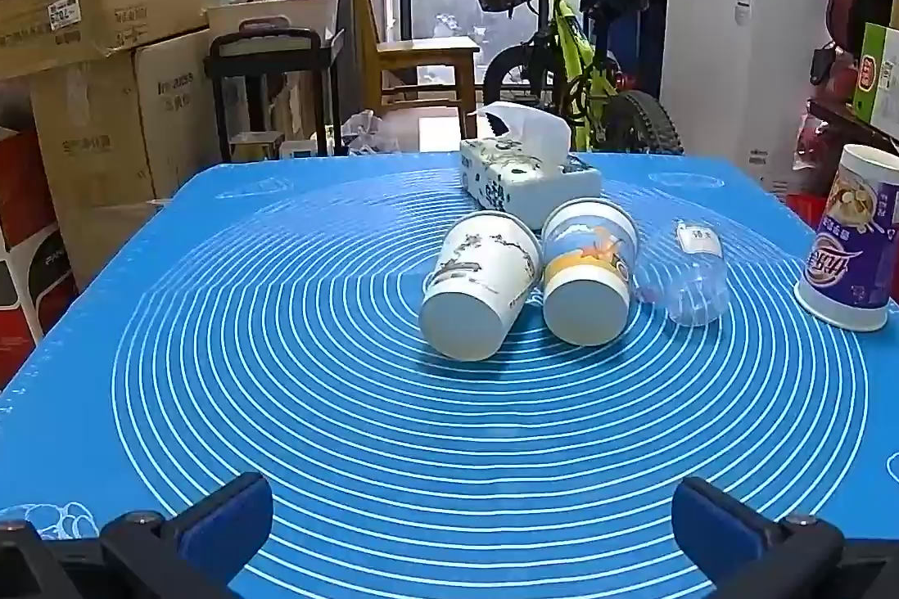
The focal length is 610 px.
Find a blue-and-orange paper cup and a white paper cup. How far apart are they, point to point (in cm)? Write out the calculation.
Blue-and-orange paper cup: pixel (590, 276), depth ≈ 35.0 cm
White paper cup: pixel (476, 292), depth ≈ 33.5 cm
Difference across the image ≈ 6.7 cm
Depth difference = 35.0 − 33.5 = 1.5 cm
Distance = √(difference across the image² + depth difference²) = √(6.7² + 1.5²) = 6.9 cm
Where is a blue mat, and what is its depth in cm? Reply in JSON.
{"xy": [394, 456], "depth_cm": 29.7}
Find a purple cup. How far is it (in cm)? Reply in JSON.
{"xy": [856, 239], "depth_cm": 36.7}
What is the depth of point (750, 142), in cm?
140.3
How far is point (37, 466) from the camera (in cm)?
27.4
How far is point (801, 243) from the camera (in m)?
0.518
